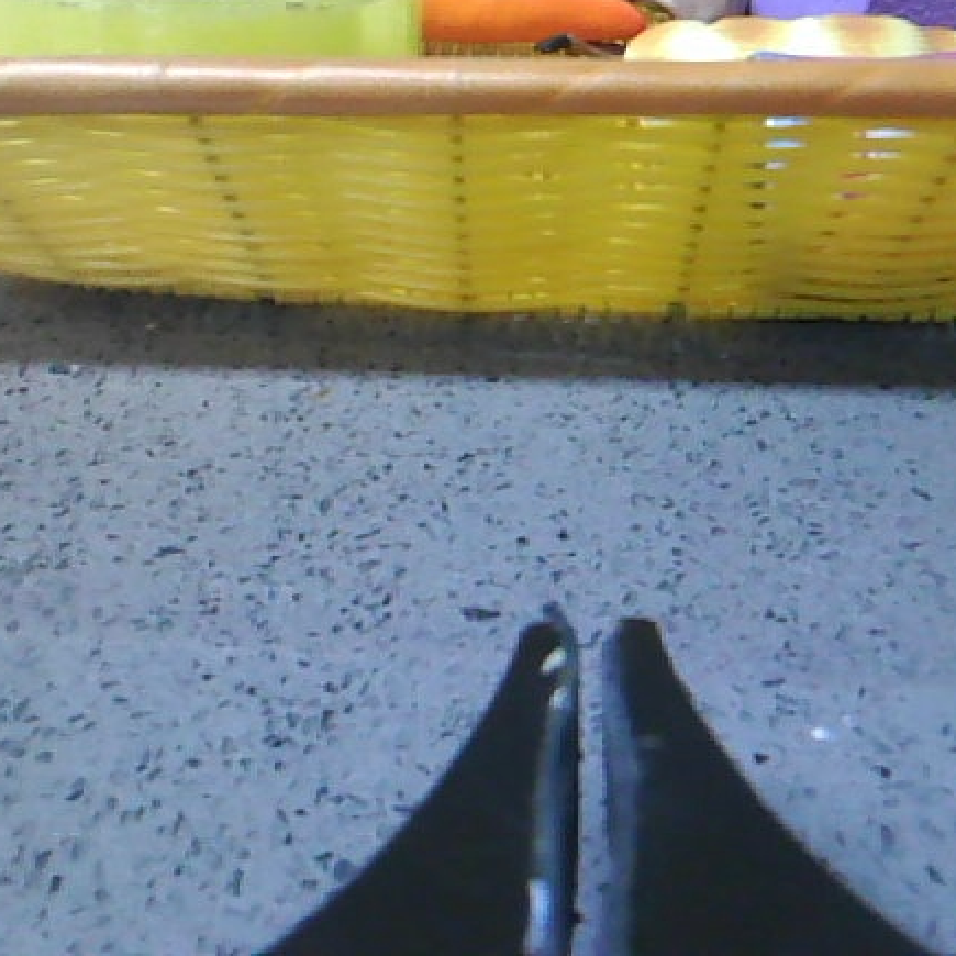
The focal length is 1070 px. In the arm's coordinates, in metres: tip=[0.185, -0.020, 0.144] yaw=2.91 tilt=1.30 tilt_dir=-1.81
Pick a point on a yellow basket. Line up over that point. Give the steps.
Yellow basket: at (897, 187)
Where the gripper would land: (576, 907)
Offset right in the picture ≈ 0.059 m
Offset up in the picture ≈ 0.105 m
Picture right, in the arm's axes = (cos(yaw), sin(yaw)) = (cos(2.91), sin(2.91)) = (-0.973, 0.230)
Picture up, in the arm's axes = (-sin(yaw), cos(yaw)) = (-0.230, -0.973)
Move = offset right × picture right + offset up × picture up = 0.059 × (-0.973, 0.230) + 0.105 × (-0.230, -0.973) = (-0.082, -0.089) m
Target = tip + move = (0.185, -0.020) + (-0.082, -0.089) = (0.103, -0.109) m
Distance to move = √((-0.082)² + (-0.089)²) = 0.121 m
Lined up to begin with (within 0.02 m)? 0.121 ≥ 0.02, so no
